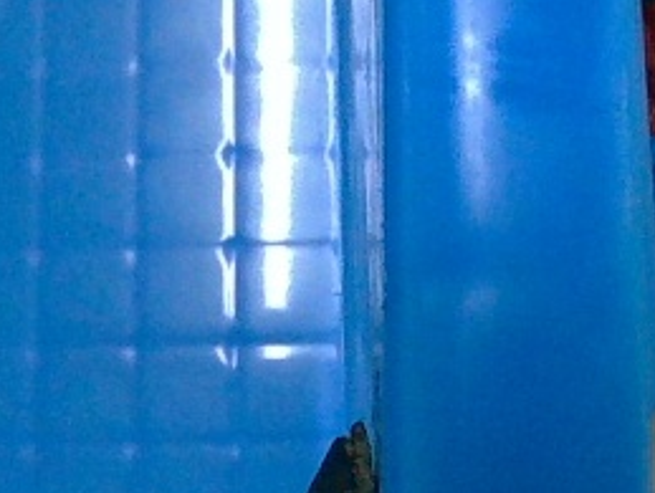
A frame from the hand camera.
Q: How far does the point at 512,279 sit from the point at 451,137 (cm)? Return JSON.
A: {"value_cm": 1.0}
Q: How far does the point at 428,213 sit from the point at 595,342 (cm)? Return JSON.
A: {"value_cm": 1.4}
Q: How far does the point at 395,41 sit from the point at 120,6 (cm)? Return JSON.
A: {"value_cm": 17.1}
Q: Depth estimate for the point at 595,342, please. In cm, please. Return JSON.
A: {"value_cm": 6.6}
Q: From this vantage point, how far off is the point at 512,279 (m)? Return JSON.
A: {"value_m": 0.066}
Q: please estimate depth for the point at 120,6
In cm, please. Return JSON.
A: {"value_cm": 22.9}
